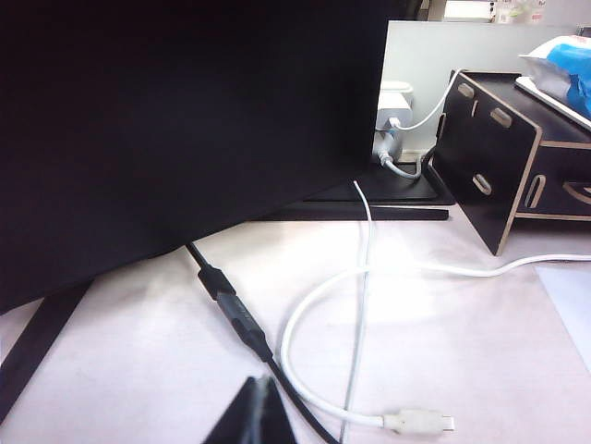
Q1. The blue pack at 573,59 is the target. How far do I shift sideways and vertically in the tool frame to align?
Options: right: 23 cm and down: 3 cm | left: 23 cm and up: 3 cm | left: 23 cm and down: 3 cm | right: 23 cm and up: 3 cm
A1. right: 23 cm and up: 3 cm

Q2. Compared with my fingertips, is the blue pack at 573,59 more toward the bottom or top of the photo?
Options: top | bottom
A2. top

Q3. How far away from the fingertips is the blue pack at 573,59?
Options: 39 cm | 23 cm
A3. 39 cm

